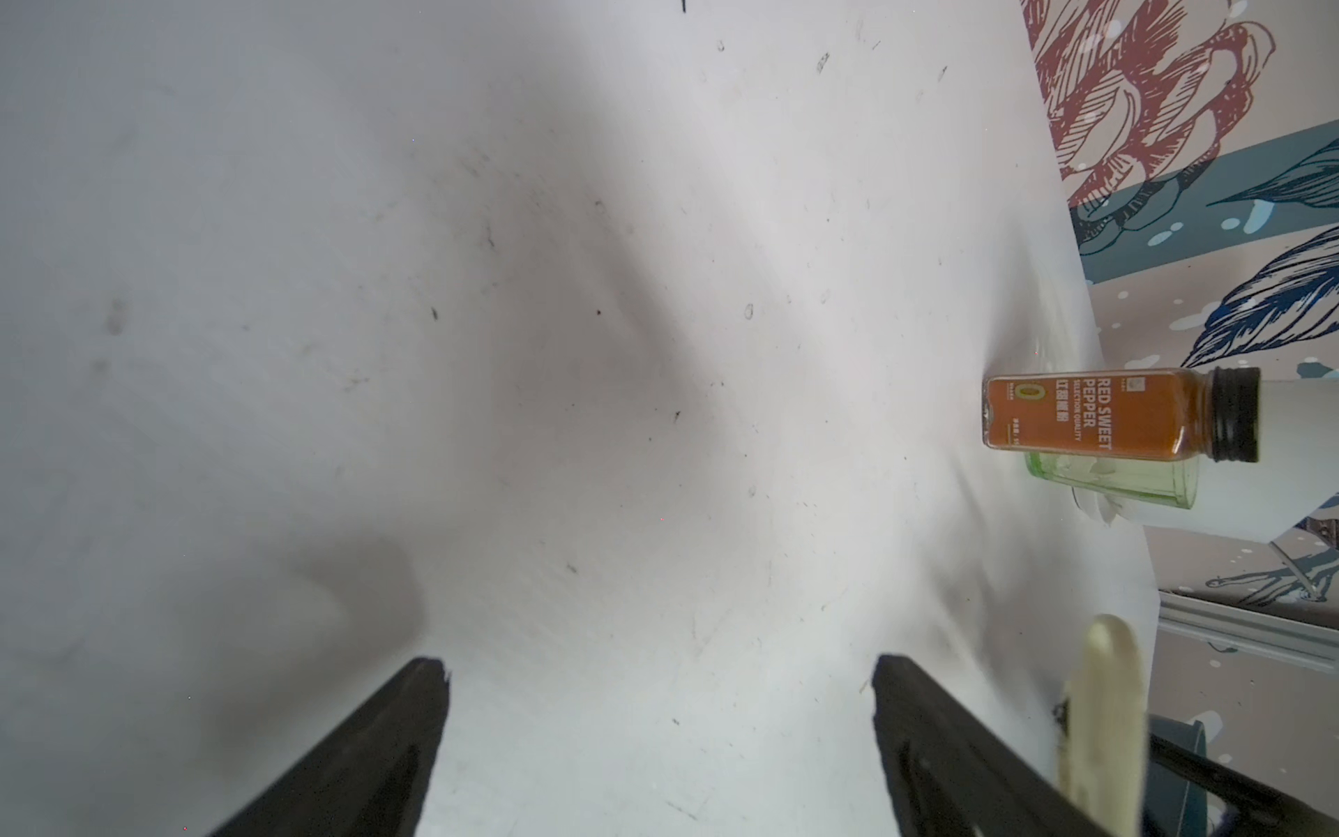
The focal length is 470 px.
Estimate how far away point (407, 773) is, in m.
0.08
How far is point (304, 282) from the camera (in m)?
0.09
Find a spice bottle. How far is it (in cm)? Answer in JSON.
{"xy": [1146, 413], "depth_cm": 23.4}
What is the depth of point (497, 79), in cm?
11.6
